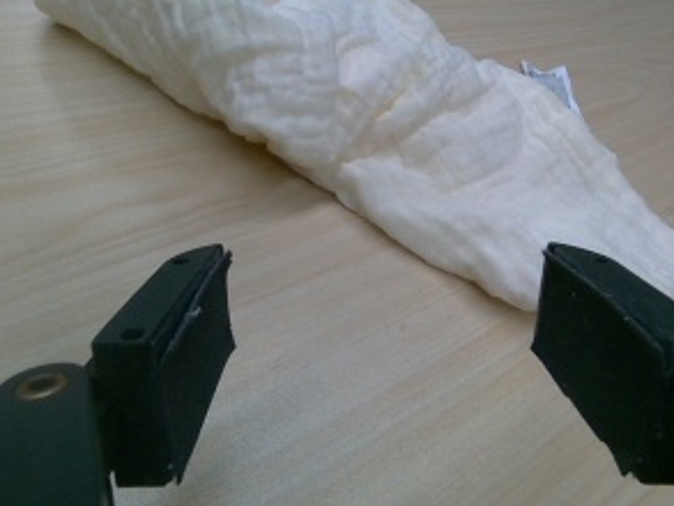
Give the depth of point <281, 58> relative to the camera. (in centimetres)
approximately 16.0 cm

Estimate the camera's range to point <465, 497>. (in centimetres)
approximately 13.9 cm

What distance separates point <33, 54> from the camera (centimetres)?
approximately 20.8 cm

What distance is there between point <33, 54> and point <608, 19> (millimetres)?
approximately 412 mm

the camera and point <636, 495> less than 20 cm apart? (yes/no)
yes

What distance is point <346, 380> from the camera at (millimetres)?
approximately 151 mm

